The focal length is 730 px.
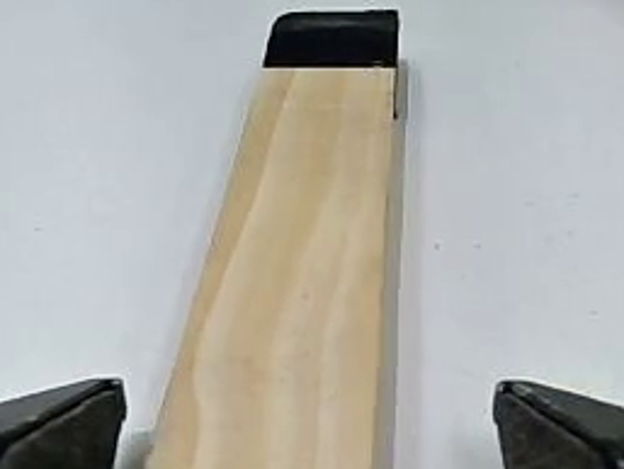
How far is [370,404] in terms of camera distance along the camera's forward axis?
0.316 ft

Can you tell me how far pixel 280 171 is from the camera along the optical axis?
13.7 centimetres

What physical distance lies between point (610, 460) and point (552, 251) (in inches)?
2.83

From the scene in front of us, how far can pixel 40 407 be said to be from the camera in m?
0.077

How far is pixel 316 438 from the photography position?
3.64 inches

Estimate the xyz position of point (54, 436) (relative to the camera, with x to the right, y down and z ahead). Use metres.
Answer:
(-0.027, 0.021, 0.074)

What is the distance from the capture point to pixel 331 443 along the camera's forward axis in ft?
0.301

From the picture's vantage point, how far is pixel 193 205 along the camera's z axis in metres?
0.148

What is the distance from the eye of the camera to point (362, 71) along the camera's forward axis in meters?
0.161

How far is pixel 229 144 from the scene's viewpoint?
0.532 feet

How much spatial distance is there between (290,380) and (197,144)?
76 millimetres

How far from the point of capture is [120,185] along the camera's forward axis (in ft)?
0.505

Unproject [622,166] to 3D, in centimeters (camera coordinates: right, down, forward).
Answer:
(6.2, -1.3, 15.1)

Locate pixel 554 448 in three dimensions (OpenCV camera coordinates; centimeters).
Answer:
(2.5, 2.2, 7.2)

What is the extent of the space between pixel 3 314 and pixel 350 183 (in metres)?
0.065

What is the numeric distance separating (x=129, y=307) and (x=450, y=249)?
58mm

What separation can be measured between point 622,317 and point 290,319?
56 mm

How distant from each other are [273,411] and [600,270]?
6.7cm
